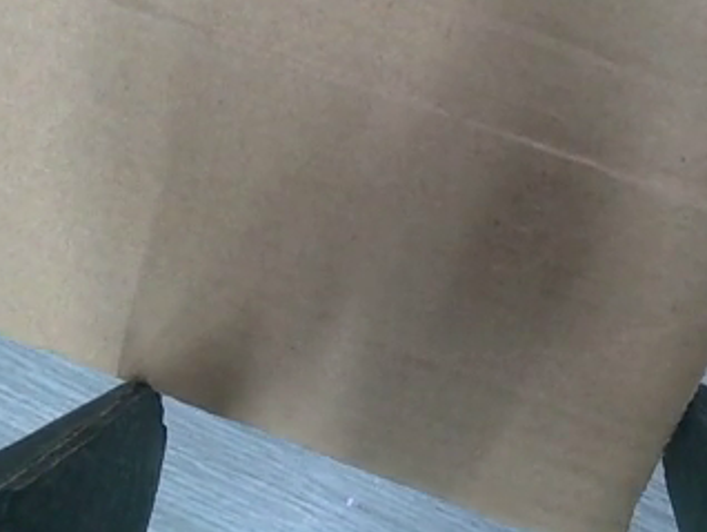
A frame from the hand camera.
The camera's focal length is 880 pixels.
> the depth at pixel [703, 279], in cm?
~11.4 cm
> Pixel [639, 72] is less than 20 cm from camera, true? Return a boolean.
True
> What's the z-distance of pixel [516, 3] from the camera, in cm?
~10.7 cm
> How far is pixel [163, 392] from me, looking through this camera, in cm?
~13.9 cm
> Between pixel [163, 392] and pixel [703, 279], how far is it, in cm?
~8.3 cm
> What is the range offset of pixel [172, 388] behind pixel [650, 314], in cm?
~2.1 cm
